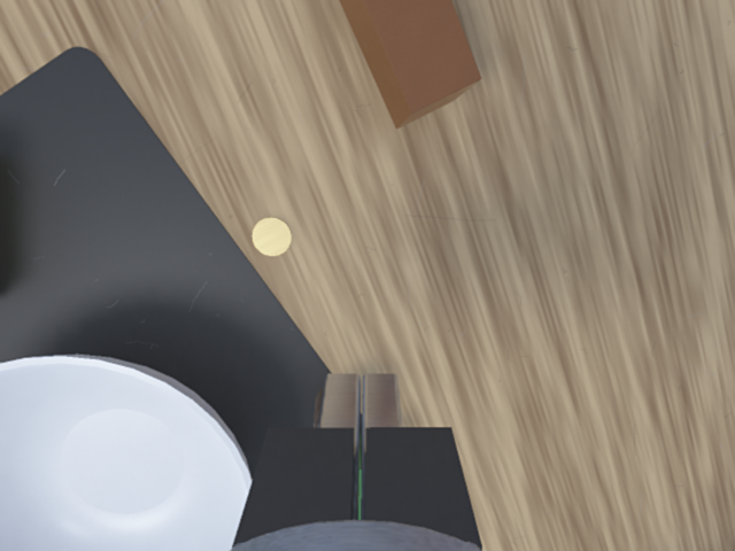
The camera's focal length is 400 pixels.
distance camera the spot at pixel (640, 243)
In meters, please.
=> Roughly 0.230 meters from the viewpoint.
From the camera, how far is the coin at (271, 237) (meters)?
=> I'd say 0.207 meters.
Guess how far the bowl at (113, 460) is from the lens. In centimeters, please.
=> 21.8 centimeters.
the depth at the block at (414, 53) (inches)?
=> Around 6.4 inches.
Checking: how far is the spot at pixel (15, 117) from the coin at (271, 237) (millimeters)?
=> Close to 128 millimeters.
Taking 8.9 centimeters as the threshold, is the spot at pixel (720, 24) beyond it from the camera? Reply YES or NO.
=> YES
